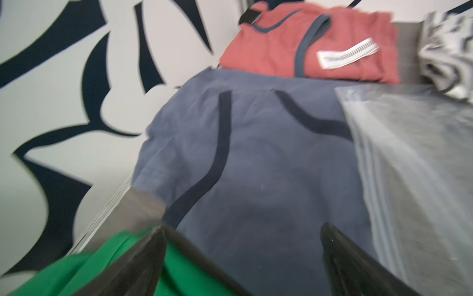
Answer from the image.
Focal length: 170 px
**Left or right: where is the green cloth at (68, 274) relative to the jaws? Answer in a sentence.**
To reach the green cloth at (68, 274), the hand has to go left.

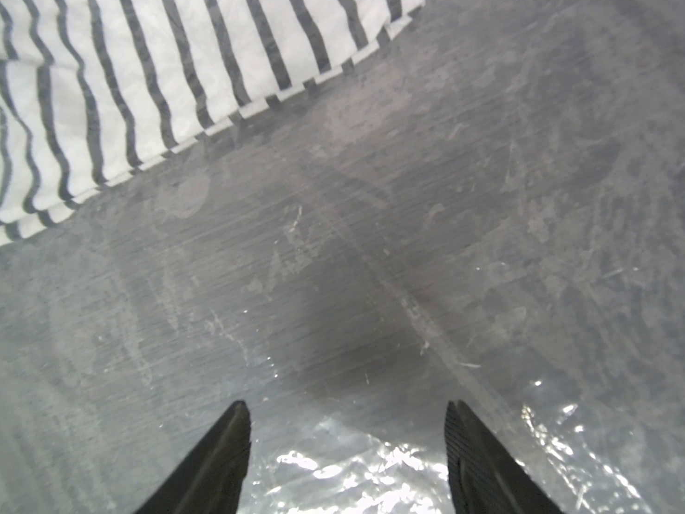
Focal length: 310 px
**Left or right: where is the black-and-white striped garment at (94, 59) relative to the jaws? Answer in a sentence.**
To reach the black-and-white striped garment at (94, 59), the hand has to go left.

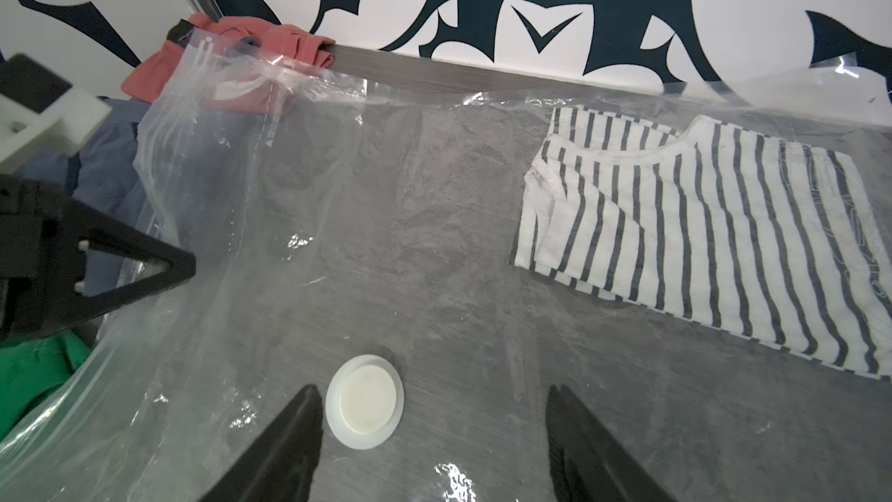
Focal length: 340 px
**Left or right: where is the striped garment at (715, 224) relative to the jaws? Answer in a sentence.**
To reach the striped garment at (715, 224), the hand has to go right.

